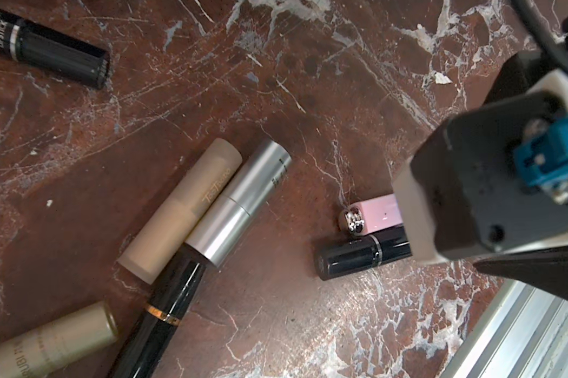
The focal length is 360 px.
the silver tube at column 242, row 203 long side - 0.074m
distance camera to the gold tube at column 31, row 357 - 0.162m
the beige tube at column 179, row 225 observed depth - 0.193m
the silver tube at column 242, row 203 physical width - 0.021m
